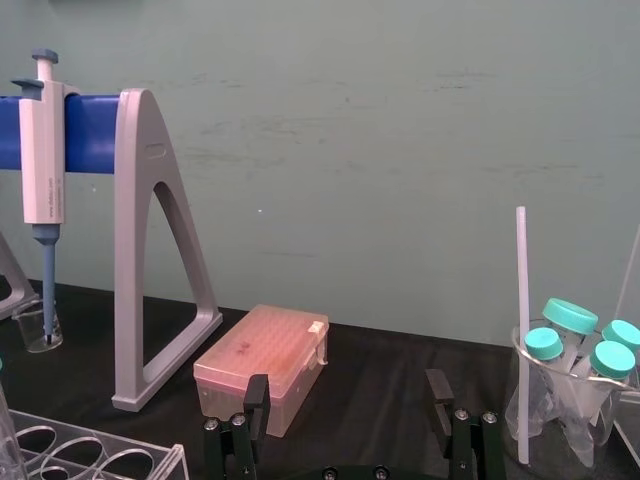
[INFO] distant one of the spot at (308, 65), the spot at (363, 382): The spot at (308, 65).
[INFO] camera range to the spot at (24, 362): 425 mm.
[INFO] sensor-to-spot at (296, 342) distance: 367 mm.
[INFO] farther target (the spot at (154, 177), the spot at (307, 24)): The spot at (307, 24).
[INFO] sensor-to-spot at (245, 111) distance: 724 mm.
[INFO] distance from the spot at (296, 342) to the spot at (24, 362): 308 mm.
[INFO] the spot at (363, 382) / the spot at (245, 111) distance: 541 mm.
